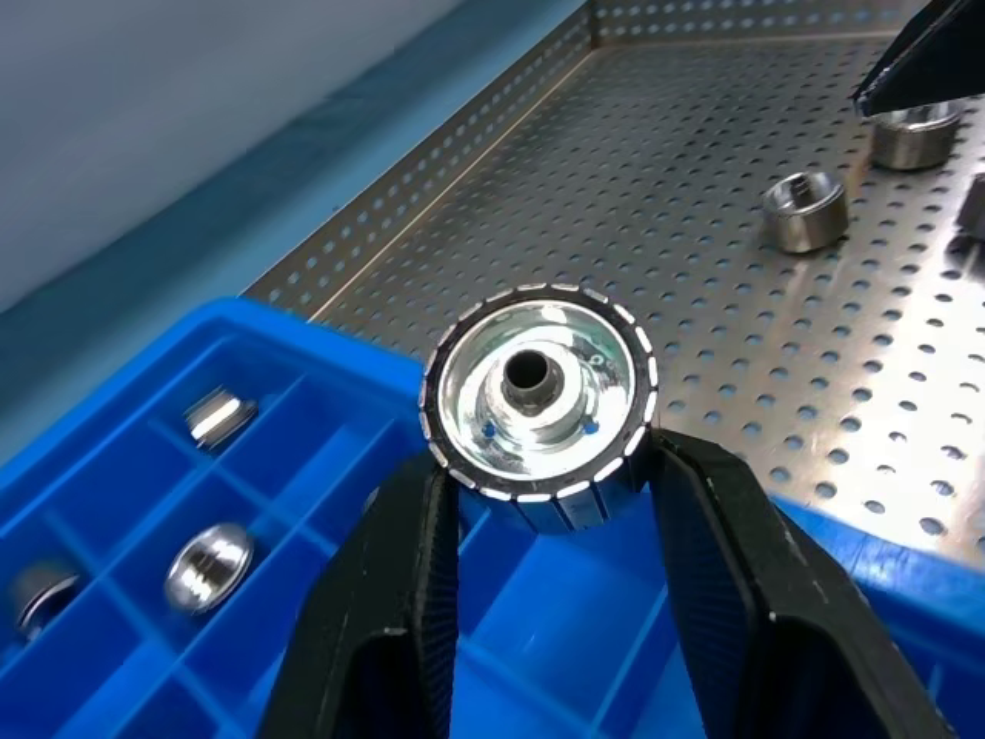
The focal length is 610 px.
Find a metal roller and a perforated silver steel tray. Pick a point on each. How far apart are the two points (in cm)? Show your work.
Metal roller: at (539, 393), depth ≈ 9.5 cm
Perforated silver steel tray: at (828, 365), depth ≈ 25.2 cm
Gap across the image ≈ 13.4 cm
Depth gap = 25.2 − 9.5 = 15.7 cm
Distance = √(gap across the image² + depth gap²) = √(13.4² + 15.7²) = 20.6 cm
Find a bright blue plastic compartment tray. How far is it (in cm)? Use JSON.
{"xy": [570, 653], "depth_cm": 19.2}
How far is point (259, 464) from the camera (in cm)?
25.5
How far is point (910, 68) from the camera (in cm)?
12.7
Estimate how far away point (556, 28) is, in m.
0.505
